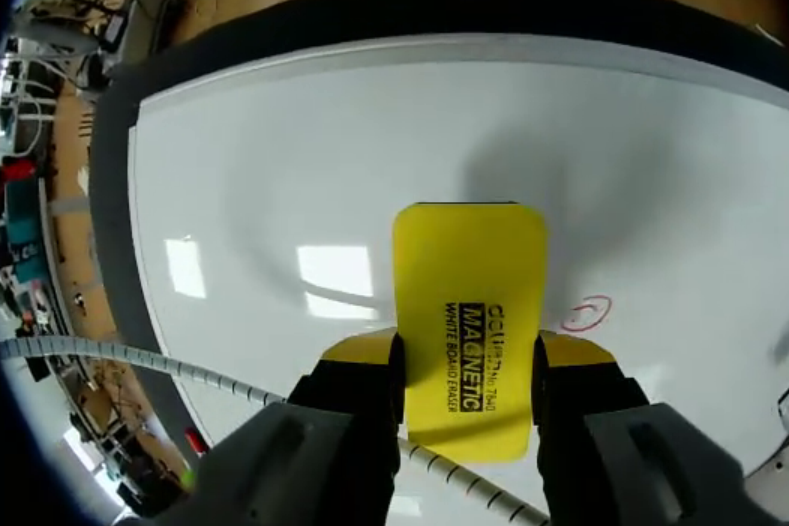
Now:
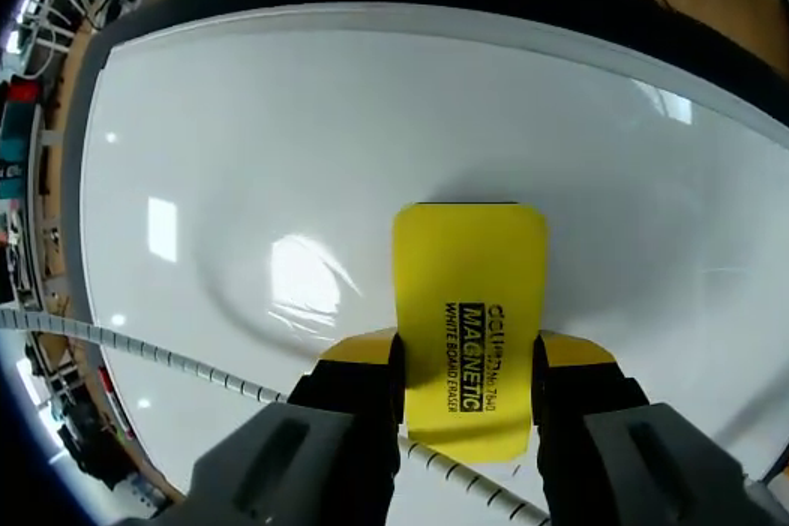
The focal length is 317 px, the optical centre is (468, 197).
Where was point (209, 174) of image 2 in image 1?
[355, 216]
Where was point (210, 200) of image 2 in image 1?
[363, 240]
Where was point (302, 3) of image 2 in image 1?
[422, 34]
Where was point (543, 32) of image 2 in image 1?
[641, 56]
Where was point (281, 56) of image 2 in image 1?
[419, 89]
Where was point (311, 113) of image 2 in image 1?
[473, 142]
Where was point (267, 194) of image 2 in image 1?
hidden
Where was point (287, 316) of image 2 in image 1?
hidden
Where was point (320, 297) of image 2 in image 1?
hidden
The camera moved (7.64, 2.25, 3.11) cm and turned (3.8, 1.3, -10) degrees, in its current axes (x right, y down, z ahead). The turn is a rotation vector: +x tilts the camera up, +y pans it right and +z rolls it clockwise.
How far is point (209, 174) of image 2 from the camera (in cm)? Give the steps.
In image 1: (355, 216)
Lens distortion: too large to triangulate
Depth ≈ 13.2 cm
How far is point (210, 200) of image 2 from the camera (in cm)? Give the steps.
In image 1: (363, 240)
Lens distortion: too large to triangulate
Depth ≈ 13.2 cm
